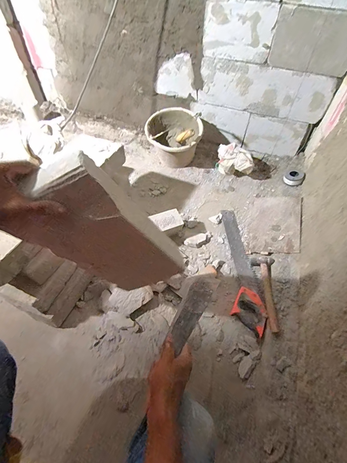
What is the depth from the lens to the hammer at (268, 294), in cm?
90.8
